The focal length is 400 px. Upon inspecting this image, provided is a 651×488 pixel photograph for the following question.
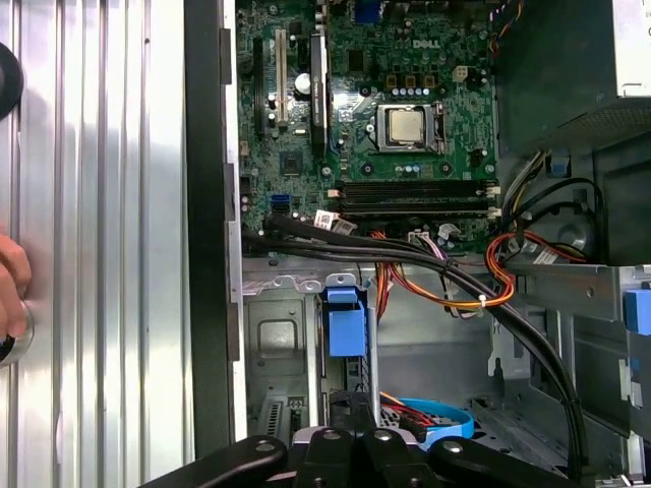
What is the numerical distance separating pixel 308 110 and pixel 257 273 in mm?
160

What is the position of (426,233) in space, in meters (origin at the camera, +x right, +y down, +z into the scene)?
(0.090, -0.014, 0.358)

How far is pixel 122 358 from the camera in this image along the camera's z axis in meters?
0.380

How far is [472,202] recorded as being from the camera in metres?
0.372

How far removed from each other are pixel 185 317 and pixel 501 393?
0.318 meters

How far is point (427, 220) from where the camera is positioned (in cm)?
37.0

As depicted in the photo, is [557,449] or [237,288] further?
[557,449]

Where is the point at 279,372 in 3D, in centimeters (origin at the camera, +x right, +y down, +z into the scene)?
(-4.4, 11.7, 38.1)

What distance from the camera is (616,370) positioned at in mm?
300

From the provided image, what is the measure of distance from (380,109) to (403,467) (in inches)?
13.32

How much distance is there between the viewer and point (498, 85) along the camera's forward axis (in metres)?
0.392

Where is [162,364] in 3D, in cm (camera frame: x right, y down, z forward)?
(-15.6, 11.0, 38.1)

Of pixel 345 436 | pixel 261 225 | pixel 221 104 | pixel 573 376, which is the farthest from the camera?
pixel 261 225

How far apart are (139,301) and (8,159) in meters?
0.184

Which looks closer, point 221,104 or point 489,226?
point 221,104

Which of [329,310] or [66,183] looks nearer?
[329,310]

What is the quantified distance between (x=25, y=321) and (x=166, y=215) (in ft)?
0.509

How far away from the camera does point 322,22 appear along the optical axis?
320mm

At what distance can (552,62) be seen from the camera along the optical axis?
308 millimetres

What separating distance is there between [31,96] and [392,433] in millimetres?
448

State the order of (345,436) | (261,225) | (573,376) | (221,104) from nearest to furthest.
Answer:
(345,436) → (221,104) → (573,376) → (261,225)

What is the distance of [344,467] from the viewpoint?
92 mm

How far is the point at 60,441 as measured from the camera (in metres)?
0.374
